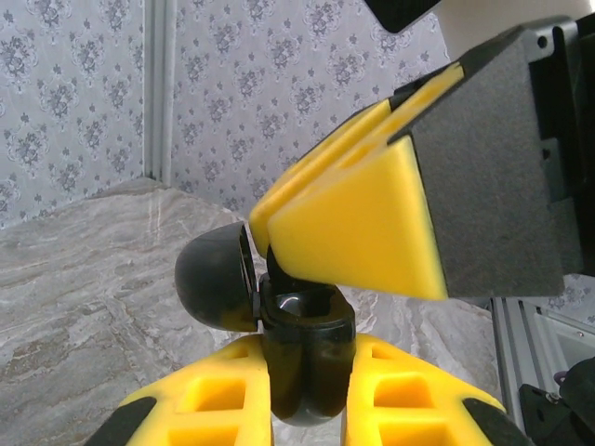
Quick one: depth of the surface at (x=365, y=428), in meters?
0.06
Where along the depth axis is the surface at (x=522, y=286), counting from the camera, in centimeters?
8
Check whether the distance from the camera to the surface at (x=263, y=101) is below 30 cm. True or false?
false
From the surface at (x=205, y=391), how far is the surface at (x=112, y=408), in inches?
13
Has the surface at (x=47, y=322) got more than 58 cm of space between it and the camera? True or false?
false
